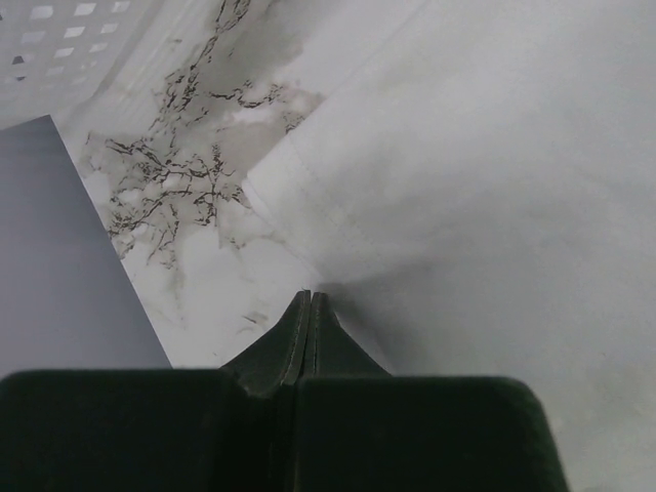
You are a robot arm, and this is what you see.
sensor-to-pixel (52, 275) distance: 23.5cm
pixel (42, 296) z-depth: 22.9cm
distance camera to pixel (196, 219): 18.0cm
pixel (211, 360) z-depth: 20.9cm
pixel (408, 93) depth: 11.1cm
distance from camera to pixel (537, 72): 9.4cm
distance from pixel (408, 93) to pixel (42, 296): 23.3cm
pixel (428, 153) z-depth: 11.1cm
